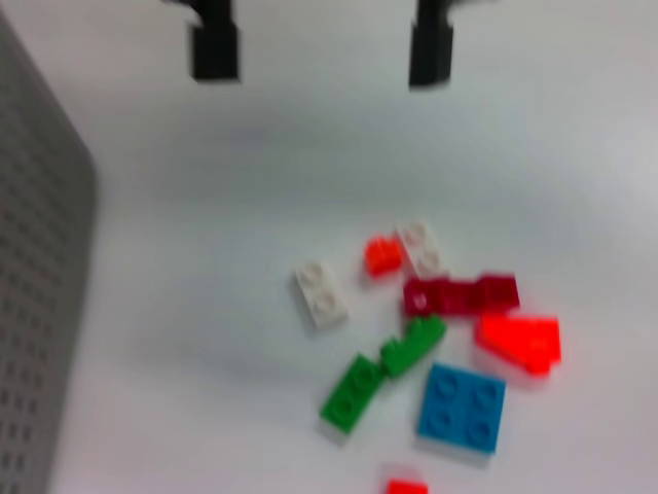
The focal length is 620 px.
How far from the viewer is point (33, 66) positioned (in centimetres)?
24.5

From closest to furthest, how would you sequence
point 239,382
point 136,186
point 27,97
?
point 27,97
point 239,382
point 136,186

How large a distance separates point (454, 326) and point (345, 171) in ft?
0.310

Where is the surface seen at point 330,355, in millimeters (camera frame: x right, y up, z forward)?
(4, -46, 277)

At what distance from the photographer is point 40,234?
0.244 metres

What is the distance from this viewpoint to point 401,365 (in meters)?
0.260

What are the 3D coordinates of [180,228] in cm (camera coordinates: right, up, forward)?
(-6.9, 1.1, 30.7)

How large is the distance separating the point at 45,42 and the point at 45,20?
0.018m

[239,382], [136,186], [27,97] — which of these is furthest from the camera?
[136,186]

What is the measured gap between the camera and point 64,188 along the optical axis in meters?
0.266

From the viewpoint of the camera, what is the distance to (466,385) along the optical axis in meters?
0.260

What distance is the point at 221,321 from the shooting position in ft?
0.939

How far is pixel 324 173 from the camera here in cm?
31.5

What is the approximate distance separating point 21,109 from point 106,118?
0.105 metres

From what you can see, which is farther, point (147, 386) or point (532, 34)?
point (532, 34)

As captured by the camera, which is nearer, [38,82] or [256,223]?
[38,82]

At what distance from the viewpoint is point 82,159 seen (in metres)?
0.287

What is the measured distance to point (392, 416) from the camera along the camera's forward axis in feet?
0.870

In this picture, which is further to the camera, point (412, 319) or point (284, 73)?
point (284, 73)

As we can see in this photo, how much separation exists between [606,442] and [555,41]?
20.8cm

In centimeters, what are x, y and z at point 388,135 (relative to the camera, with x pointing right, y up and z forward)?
(3.4, 6.0, 32.2)

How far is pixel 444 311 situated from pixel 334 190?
0.271 feet

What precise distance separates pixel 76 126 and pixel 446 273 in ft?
0.683
